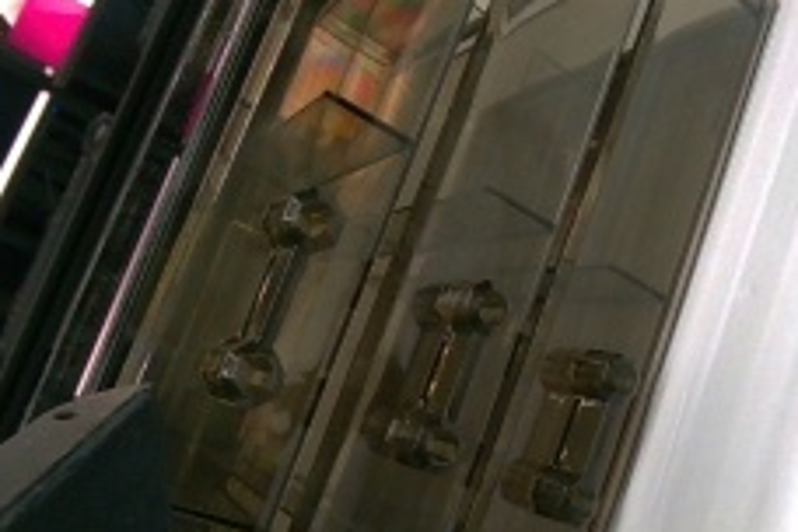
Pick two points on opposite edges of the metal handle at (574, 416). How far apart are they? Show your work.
Real span ≈ 3.3 cm
Edge pixels: (542, 511), (596, 352)
Span in the image = √((596 - 542)² + (511 - 352)²) = 168 px
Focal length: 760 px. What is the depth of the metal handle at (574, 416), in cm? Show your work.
Depth = focal length × real span / span in the image = 760 × 3.3 / 168 = 14.9 cm
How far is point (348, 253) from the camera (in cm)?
12.8
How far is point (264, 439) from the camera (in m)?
0.125
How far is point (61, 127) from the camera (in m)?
1.376
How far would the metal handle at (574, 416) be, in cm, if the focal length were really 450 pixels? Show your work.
Depth = focal length × real span / span in the image = 450 × 3.3 / 168 = 8.8 cm
